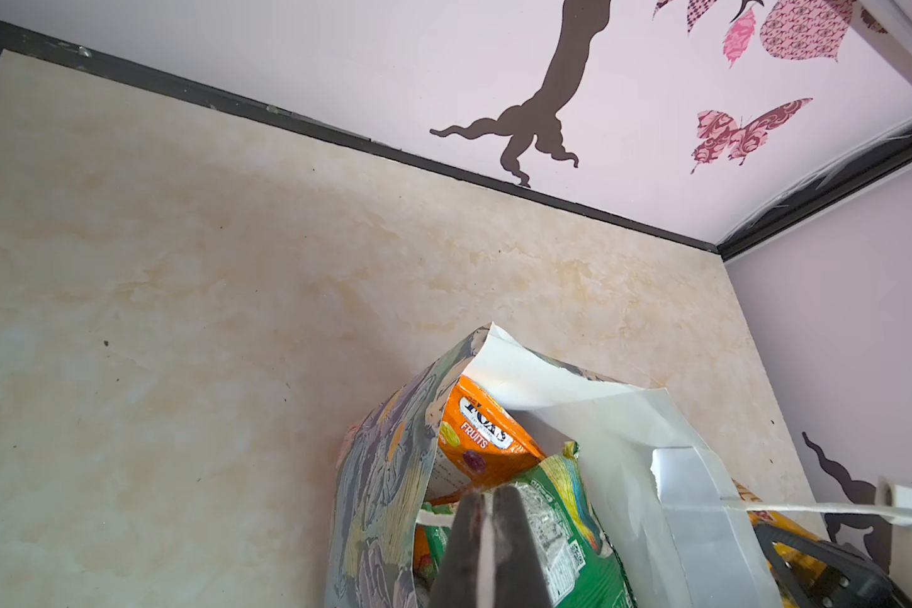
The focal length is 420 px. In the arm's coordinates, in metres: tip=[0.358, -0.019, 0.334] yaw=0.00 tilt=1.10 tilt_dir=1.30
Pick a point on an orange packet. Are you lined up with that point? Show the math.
Orange packet: at (488, 449)
Going straight down, the gripper lands at: (291, 557)
Offset right in the image: about 0.075 m
Offset up in the image: about 0.048 m
Image right, in the arm's axes = (cos(yaw), sin(yaw)) = (cos(0.00), sin(0.00)) = (1.000, 0.000)
Image up, in the arm's axes = (-sin(yaw), cos(yaw)) = (0.000, 1.000)
Move = offset right * image right + offset up * image up = 0.075 * (1.000, 0.000) + 0.048 * (0.000, 1.000) = (0.075, 0.048) m
New position = tip + move = (0.358, -0.019) + (0.075, 0.048) = (0.433, 0.029) m
Distance to move = sqrt(0.075^2 + 0.048^2) = 0.089 m
Lined up (within 0.02 m)? 0.089 >= 0.02, so no
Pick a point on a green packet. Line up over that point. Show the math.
Green packet: at (580, 561)
Going straight down, the gripper lands at: (291, 557)
Offset right in the image: about 0.124 m
Offset up in the image: about -0.005 m
Image right, in the arm's axes = (cos(yaw), sin(yaw)) = (cos(0.00), sin(0.00)) = (1.000, 0.000)
Image up, in the arm's axes = (-sin(yaw), cos(yaw)) = (0.000, 1.000)
Move = offset right * image right + offset up * image up = 0.124 * (1.000, 0.000) + (-0.005) * (0.000, 1.000) = (0.124, -0.005) m
New position = tip + move = (0.358, -0.019) + (0.124, -0.005) = (0.482, -0.024) m
Distance to move = sqrt(0.124^2 + (-0.005)^2) = 0.124 m
Lined up to begin with (within 0.02 m)? 0.124 >= 0.02, so no
